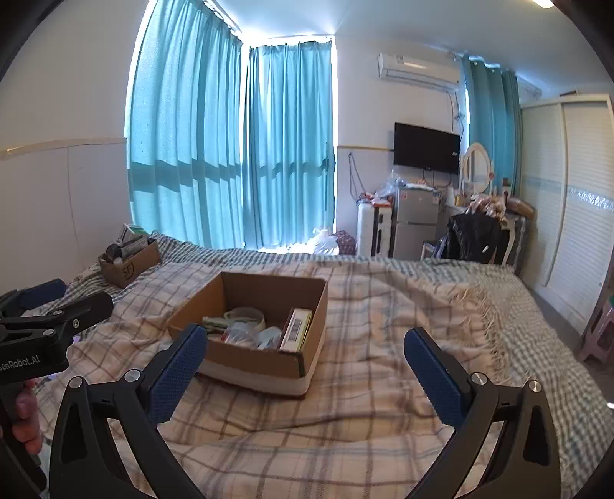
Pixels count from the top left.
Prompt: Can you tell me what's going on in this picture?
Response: A gripper is held over a bed with an open box of items on it, in a bedroom with curtains, a wall-mounted TV and a wardrobe.

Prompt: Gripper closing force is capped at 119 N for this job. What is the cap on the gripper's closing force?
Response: The closing force is capped at 119 N.

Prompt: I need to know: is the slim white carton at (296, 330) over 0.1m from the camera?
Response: yep

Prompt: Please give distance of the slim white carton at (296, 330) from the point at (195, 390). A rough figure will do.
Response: ~0.21m

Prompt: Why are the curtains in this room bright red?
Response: They're not red; they're turquoise blue.

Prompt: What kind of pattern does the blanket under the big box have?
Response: It has a plaid pattern of crossing brown lines on a pale background.

